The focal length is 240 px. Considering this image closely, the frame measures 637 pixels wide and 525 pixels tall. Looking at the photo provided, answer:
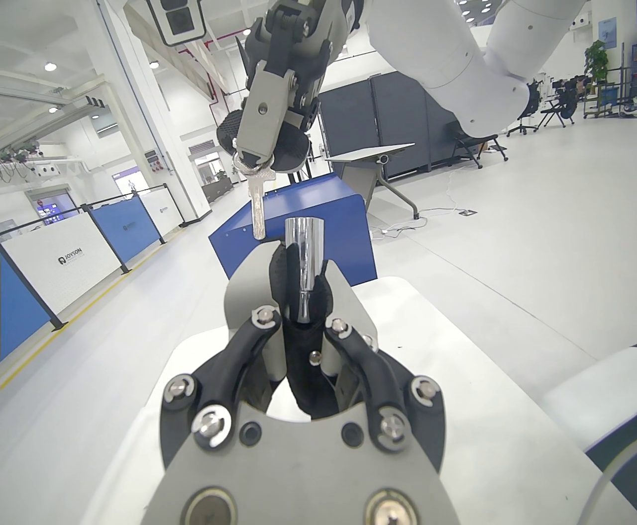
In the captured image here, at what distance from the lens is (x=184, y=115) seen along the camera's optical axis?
6.36 metres

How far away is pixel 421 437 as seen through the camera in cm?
6.2

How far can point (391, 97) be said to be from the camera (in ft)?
11.34

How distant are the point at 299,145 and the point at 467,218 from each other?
2.61 meters

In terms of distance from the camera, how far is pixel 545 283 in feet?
4.11

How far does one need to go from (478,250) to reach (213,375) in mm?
2104

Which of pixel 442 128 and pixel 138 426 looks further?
pixel 442 128

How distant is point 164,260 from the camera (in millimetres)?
3956

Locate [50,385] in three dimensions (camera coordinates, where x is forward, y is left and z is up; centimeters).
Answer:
(169.5, 200.3, -93.2)

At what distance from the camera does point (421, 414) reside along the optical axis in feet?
0.22

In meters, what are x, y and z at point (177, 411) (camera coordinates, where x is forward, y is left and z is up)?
(0.066, 0.036, -0.041)

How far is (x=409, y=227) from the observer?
2.38 meters

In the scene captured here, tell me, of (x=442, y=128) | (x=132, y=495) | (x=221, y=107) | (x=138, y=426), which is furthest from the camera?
(x=221, y=107)

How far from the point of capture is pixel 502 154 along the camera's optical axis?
377.2 centimetres

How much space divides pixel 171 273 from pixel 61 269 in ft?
4.44

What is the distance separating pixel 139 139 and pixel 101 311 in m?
3.89

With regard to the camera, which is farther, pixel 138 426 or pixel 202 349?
pixel 202 349

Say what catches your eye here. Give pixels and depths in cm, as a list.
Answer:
- chrome cylinder lock (304,248): 11.8 cm
- silver key (258,208): 15.1 cm
